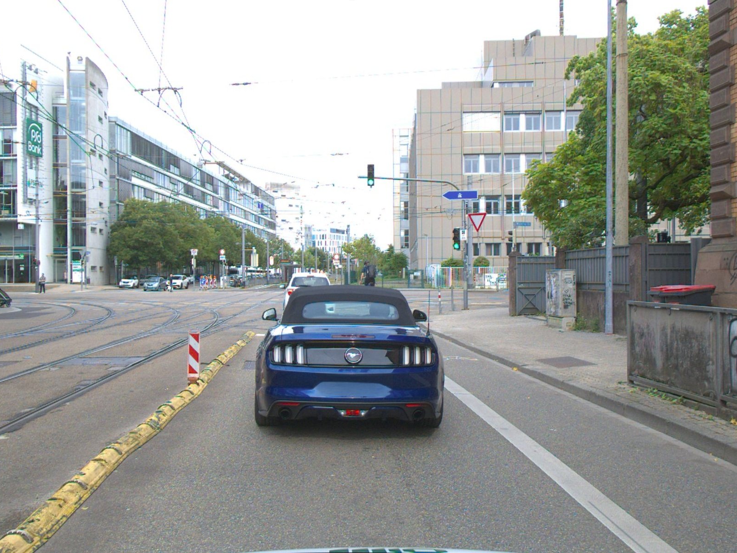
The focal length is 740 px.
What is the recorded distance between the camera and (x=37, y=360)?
43.2 ft

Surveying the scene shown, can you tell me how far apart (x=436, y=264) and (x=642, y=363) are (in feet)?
222

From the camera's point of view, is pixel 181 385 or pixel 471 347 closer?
pixel 181 385

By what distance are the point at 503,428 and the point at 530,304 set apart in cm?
1639

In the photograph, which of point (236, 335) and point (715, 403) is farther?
point (236, 335)

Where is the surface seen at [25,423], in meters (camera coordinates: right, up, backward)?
(-3.55, -1.45, -7.62)

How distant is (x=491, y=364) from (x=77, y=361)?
733cm

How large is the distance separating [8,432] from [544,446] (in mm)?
5022

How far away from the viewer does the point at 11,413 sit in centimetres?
808

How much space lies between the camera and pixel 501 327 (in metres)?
19.4

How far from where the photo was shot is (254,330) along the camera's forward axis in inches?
782

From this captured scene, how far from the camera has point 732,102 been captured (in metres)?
12.2

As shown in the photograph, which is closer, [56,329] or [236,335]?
[236,335]

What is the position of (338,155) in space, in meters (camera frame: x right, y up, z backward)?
(-1.10, 4.27, -27.40)

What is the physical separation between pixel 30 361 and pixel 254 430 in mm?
7248

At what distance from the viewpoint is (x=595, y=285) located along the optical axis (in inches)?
691

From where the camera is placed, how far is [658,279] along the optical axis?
586 inches

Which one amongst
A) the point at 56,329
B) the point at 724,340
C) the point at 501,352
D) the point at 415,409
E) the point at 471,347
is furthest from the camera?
the point at 56,329

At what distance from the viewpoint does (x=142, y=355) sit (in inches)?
552

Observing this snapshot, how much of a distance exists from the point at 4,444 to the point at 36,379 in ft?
14.3

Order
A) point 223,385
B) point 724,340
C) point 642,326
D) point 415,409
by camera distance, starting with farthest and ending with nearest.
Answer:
point 223,385 → point 642,326 → point 724,340 → point 415,409

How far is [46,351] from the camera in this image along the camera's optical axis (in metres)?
14.8

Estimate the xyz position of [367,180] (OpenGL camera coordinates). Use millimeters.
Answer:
(-33, 3605, -29366)
